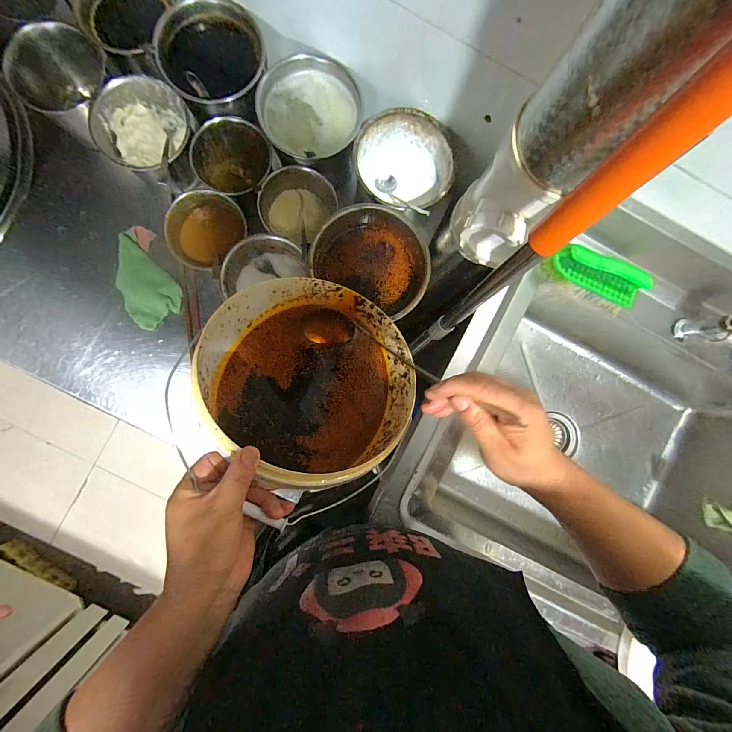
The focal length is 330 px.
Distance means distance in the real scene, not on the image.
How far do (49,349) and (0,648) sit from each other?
122.1cm

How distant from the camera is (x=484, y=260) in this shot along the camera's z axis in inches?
17.60

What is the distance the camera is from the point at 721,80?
162mm

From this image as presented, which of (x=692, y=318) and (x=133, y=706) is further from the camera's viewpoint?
(x=692, y=318)

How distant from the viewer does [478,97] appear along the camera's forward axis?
0.493m

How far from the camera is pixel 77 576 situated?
1.273 m

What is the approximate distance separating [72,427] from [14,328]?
38.19 inches

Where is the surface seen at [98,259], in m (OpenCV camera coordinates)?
(-0.454, -0.180, 0.557)

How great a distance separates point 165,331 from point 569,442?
32.64 inches

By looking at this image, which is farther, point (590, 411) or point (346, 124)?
point (590, 411)

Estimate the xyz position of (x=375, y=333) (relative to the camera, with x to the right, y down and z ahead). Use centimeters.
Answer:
(1.2, -4.3, 44.1)

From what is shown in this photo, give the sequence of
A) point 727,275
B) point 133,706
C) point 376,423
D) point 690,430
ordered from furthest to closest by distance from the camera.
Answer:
1. point 690,430
2. point 727,275
3. point 376,423
4. point 133,706

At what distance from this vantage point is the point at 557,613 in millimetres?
503

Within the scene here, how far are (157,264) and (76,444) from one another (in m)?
1.152

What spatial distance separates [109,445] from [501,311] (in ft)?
4.964

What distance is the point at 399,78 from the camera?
19.18 inches

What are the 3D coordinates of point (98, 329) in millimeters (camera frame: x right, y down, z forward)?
(-453, -61, 556)

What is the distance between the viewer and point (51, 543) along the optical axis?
4.084ft

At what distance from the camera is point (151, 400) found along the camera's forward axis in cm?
58.0

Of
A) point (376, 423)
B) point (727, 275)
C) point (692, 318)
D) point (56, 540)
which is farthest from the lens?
point (56, 540)

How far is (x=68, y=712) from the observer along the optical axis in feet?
0.765

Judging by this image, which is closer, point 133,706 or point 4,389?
point 133,706

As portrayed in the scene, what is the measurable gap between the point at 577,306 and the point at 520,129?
0.350 metres
